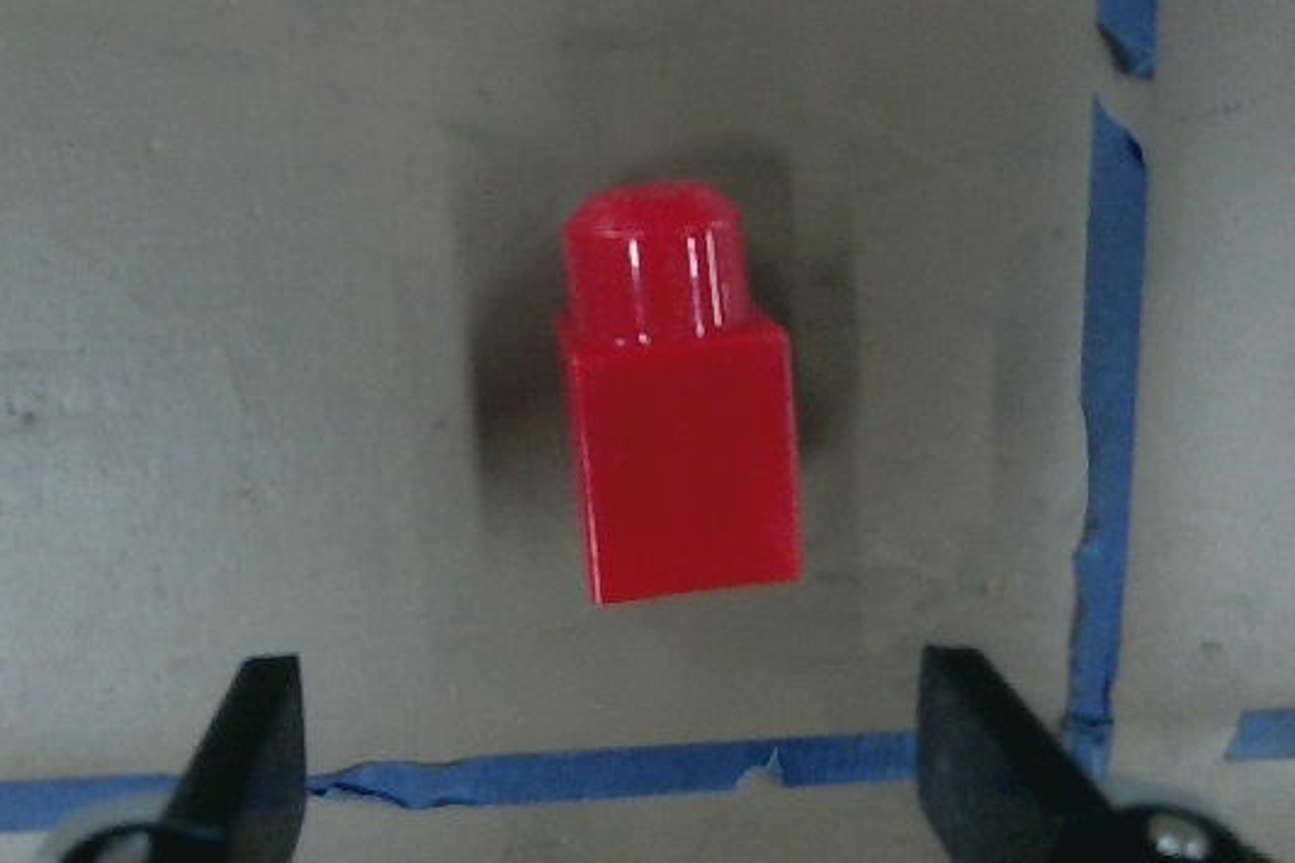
(1) What's the physical length of the red block? Report lengths in cm. Format: JSON
Solution: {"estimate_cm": 6}
(2) Ignore everything else; how wide is the red block? Report lengths in cm. Format: JSON
Solution: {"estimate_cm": 3}
(3) How far does the red block lie from the point of view of this shot? Report lengths in cm. Format: JSON
Solution: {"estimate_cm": 16}
